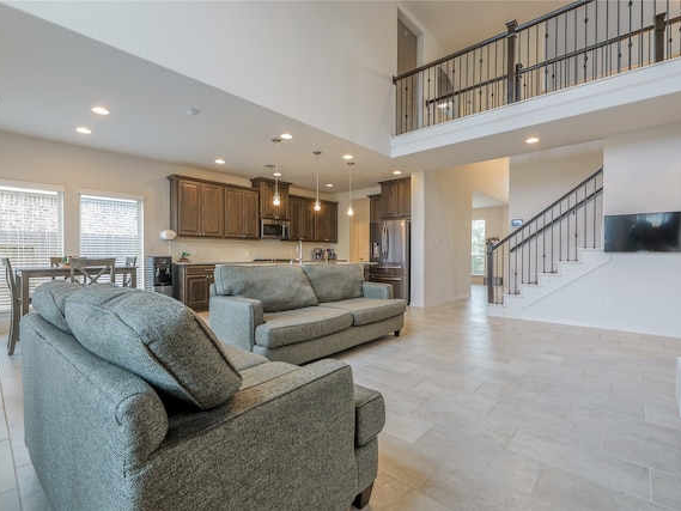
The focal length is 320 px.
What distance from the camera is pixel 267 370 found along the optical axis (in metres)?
1.51

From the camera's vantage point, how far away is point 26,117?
4168 millimetres

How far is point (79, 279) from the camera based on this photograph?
177 inches

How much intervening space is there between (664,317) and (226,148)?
6838mm

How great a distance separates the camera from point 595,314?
4681 mm

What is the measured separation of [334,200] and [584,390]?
738 cm

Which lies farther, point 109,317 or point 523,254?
point 523,254

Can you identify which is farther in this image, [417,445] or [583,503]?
[417,445]

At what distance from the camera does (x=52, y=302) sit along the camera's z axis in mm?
1444

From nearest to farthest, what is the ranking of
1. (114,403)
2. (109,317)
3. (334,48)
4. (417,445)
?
(114,403)
(109,317)
(417,445)
(334,48)

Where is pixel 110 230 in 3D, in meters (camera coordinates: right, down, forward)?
(-3.94, -0.43, 5.62)

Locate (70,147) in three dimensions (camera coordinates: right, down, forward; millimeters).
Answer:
(-4262, -1699, 5185)

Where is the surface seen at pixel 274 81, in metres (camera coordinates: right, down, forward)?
(-0.79, -2.10, 3.90)

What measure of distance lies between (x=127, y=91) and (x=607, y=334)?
6.60 metres

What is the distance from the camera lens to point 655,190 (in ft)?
13.9

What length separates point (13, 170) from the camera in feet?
15.5

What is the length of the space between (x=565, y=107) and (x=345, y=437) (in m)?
4.56

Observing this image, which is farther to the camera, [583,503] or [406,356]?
[406,356]

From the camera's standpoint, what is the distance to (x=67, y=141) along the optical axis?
5.06m

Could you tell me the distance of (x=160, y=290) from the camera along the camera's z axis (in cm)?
590

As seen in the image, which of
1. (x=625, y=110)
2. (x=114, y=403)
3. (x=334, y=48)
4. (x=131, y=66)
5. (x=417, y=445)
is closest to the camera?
(x=114, y=403)

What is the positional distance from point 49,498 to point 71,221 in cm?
515

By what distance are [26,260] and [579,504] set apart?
675 cm
